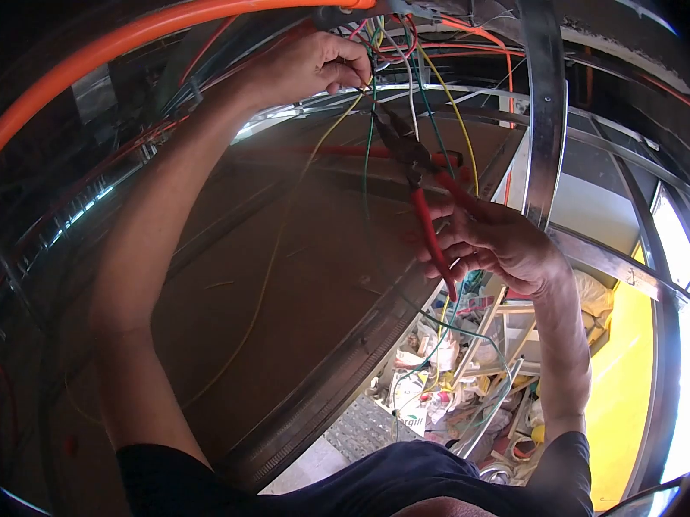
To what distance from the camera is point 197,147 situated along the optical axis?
6.84 inches

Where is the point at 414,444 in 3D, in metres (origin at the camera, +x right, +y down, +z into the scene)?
(0.146, 0.383, 0.435)

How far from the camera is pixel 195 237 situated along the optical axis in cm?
50.7

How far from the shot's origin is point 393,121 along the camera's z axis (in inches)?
9.26

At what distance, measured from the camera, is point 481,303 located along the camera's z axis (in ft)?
9.056

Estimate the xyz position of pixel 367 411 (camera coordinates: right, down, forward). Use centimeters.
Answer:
(15.0, 97.5, 148.3)

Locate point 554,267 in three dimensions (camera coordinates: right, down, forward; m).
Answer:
(0.194, 0.007, 0.188)

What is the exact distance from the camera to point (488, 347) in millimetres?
2395

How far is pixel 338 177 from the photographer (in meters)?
0.479

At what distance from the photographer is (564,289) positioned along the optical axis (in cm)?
19.7

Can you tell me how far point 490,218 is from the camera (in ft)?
0.726

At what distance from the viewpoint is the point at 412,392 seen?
2590 millimetres
